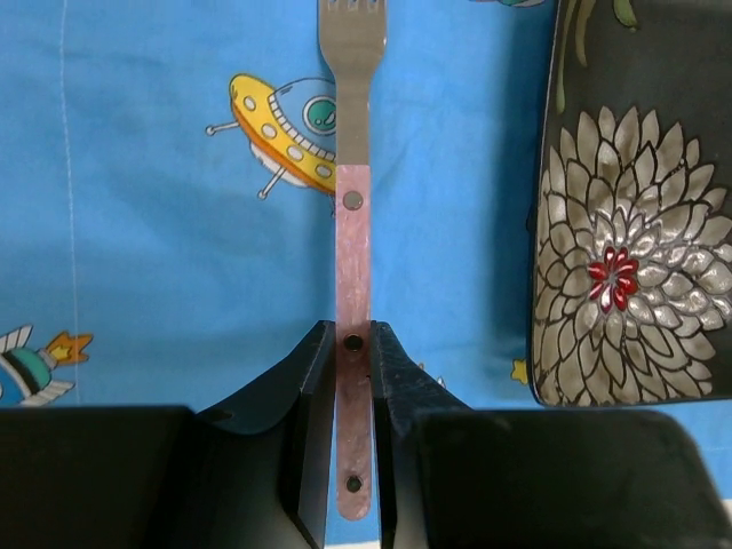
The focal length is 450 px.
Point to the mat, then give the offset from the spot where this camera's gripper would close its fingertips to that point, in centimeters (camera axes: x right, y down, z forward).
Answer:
(160, 229), offset (-6.6, -3.4, 0.4)

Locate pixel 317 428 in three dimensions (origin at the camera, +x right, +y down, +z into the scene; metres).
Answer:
(-0.011, 0.031, 0.094)

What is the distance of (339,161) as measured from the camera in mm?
146

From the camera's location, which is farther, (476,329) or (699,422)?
(699,422)

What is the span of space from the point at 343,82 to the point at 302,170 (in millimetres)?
33

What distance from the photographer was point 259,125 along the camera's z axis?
154 mm

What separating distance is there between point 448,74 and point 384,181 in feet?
0.15

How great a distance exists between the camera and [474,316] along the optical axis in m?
0.19

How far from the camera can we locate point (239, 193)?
0.16 m

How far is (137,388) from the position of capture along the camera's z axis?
0.529 feet

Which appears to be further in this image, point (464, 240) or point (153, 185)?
point (464, 240)

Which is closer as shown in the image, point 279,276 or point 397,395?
point 397,395

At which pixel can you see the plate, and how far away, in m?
(623, 263), 0.192 m

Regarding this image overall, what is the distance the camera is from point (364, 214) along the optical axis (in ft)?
0.47

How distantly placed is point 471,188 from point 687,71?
0.337 feet

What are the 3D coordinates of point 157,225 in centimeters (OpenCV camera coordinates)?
(-7.3, -1.9, 15.3)

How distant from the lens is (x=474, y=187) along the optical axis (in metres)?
0.18

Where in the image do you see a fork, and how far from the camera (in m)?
(352, 229), 0.144 m

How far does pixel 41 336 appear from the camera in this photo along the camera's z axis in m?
0.15

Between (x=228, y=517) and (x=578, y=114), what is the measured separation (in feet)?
0.59
